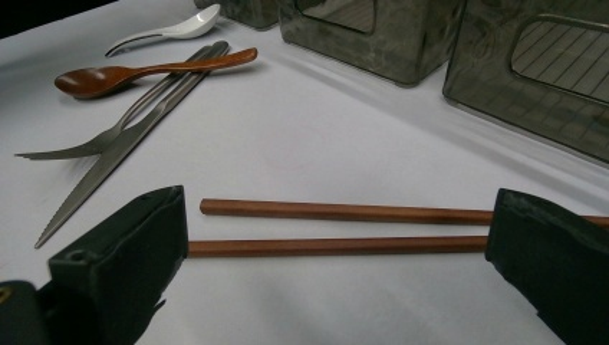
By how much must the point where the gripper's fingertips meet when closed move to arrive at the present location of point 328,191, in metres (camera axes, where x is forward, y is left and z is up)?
(0.059, -0.004, -0.004)

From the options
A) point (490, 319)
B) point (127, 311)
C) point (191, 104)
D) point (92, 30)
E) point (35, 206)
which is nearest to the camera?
point (127, 311)

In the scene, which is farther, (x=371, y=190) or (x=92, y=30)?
(x=92, y=30)

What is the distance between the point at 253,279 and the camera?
0.142 metres

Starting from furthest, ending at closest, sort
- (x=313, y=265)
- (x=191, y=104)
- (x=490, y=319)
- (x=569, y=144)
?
1. (x=191, y=104)
2. (x=569, y=144)
3. (x=313, y=265)
4. (x=490, y=319)

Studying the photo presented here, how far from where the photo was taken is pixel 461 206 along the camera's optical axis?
0.154 meters

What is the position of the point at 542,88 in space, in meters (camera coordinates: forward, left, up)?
(0.161, -0.124, 0.044)

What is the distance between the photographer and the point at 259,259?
0.490ft

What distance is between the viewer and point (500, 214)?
7.5 cm

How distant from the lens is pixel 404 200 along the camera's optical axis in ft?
0.527

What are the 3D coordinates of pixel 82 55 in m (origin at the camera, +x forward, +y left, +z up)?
(0.348, 0.249, 0.132)

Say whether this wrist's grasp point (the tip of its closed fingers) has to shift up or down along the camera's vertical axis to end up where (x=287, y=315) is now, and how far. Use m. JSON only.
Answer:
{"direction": "down", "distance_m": 0.053}

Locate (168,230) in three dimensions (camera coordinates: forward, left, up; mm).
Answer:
(80, 35, -15)

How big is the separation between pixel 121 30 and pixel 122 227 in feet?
1.358

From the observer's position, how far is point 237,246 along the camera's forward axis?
0.153 m

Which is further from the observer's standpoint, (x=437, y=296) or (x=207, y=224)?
(x=207, y=224)

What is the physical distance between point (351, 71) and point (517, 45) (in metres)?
0.115

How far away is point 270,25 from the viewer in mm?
327

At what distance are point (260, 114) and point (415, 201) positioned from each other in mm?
126

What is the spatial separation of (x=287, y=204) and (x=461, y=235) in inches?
3.35

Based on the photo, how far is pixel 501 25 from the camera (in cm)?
15.9

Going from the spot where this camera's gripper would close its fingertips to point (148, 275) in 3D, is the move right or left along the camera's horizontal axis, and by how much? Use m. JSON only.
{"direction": "left", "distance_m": 0.045}

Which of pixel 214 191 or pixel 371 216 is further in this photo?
pixel 214 191

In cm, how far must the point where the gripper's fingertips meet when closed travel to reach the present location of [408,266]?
5.6

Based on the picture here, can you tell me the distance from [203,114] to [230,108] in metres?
0.021

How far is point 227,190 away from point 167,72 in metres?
0.151

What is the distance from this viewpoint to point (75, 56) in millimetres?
347
